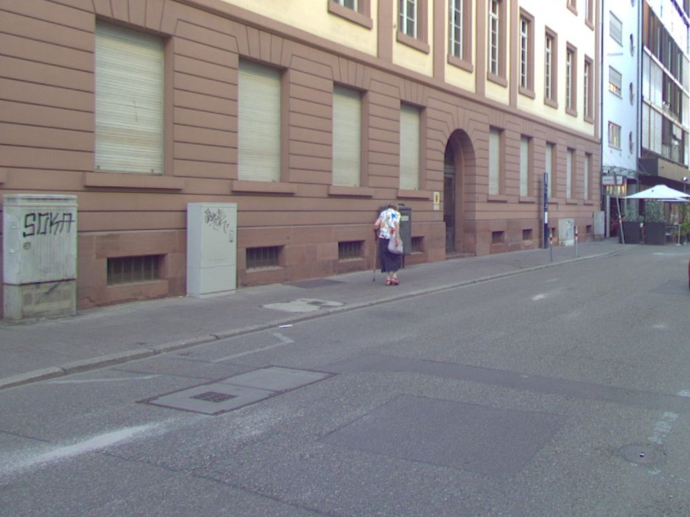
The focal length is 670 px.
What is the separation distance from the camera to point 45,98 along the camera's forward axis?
30.6 feet

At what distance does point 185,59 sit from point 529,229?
1570 centimetres

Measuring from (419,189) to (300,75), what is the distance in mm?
5458

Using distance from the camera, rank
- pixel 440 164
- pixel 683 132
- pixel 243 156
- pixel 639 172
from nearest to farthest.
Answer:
pixel 243 156
pixel 440 164
pixel 639 172
pixel 683 132

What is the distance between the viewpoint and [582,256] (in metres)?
22.1

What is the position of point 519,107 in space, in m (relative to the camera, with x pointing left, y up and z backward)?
(-6.16, 5.17, -22.88)

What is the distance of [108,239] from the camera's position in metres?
10.2

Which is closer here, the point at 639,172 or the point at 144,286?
the point at 144,286

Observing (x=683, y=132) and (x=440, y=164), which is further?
(x=683, y=132)

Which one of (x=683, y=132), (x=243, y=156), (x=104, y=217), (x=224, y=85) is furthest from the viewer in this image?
(x=683, y=132)

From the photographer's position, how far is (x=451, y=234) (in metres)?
20.3

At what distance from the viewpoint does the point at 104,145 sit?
10359 millimetres

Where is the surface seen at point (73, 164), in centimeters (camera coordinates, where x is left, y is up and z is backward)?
(360, 125, -969)

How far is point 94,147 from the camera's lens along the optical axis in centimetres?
1006

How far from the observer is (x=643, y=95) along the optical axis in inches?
1539

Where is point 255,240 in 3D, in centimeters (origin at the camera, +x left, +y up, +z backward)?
(154, 32, -1249)

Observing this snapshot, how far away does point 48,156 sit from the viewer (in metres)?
9.48

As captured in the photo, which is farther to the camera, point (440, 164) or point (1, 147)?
point (440, 164)

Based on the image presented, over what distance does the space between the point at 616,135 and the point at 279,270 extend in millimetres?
27944

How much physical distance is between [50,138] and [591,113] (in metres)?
26.7

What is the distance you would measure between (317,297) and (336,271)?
279 centimetres

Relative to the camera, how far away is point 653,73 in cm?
4164

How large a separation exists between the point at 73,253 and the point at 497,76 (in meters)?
16.0
